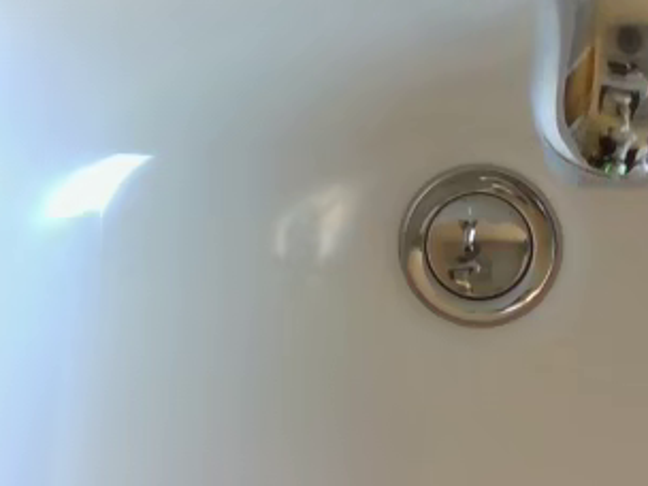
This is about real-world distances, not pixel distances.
Question: distance between point x=278, y=45 and point x=314, y=244?
Answer: About 7.9 centimeters

Question: Say how far point x=269, y=476 is from point x=269, y=128.
Answer: About 11.7 centimeters

Question: Please report the distance between the lens and point x=314, y=244.
Answer: About 43.9 centimeters

Question: Work out how far point x=278, y=45 is from the camera's viewpoint.
Answer: About 38.8 centimeters

Question: distance camera point x=267, y=401
Answer: About 43.3 centimeters

Question: I want to know how far point x=269, y=128 is from the camera.
Answer: About 41.9 centimeters

Question: Where along the depth axis is point x=376, y=148, counting from the camera?
Answer: About 43.5 centimeters

Question: Give me the depth of point x=269, y=476.
Answer: About 43.1 centimeters

